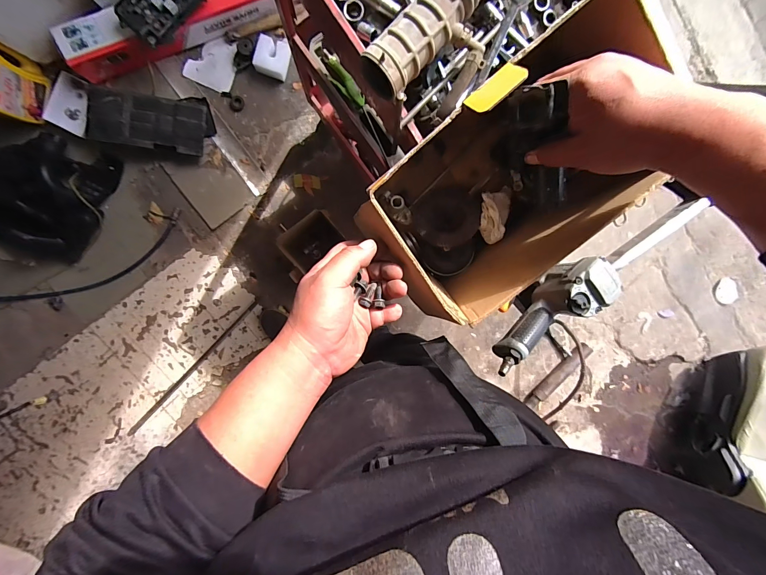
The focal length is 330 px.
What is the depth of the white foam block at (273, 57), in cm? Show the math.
Endpoints: (277, 37), (267, 76)
Physical span ≈ 14.7 cm
Apparent span = √((277 - 267)² + (76 - 37)²) = 40 px
Depth = focal length · physical span / apparent span = 330 · 14.7 / 40 = 121.3 cm
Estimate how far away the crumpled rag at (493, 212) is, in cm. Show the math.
Endpoints: (496, 191), (493, 244)
Physical span ≈ 7.6 cm
Apparent span = √((496 - 493)² + (244 - 191)²) = 53 px
Depth = focal length · physical span / apparent span = 330 · 7.6 / 53 = 47.3 cm
